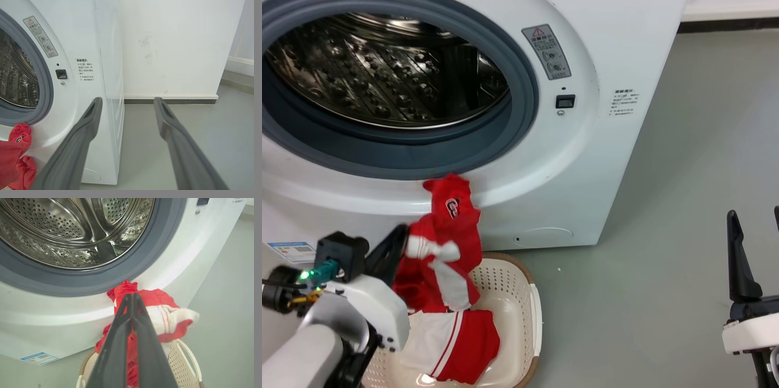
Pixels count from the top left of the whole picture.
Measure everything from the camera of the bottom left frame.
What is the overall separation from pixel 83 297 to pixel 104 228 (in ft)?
1.378

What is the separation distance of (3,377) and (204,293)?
0.964 meters

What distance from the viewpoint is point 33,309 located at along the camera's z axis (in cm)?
28.9

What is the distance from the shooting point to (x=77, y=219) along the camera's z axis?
53.4 cm

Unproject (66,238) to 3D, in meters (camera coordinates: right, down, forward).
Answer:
(-0.266, -0.241, 0.577)

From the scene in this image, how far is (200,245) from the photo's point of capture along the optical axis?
0.274 meters

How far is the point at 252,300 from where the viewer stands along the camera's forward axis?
2.009ft

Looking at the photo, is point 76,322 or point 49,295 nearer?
point 49,295

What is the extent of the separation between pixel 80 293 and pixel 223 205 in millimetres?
332

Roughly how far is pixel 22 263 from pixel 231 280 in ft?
3.016

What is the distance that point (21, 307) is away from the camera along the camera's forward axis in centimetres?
27.5

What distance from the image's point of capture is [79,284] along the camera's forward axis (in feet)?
0.968

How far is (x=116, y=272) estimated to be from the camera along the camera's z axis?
0.314 m

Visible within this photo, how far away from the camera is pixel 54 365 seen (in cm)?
51.2

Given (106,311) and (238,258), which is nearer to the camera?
(106,311)

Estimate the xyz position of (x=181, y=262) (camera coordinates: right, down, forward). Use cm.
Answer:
(13.3, -7.6, 30.9)

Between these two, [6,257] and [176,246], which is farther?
[176,246]

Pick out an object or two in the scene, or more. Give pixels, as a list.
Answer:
- garment (161, 314)
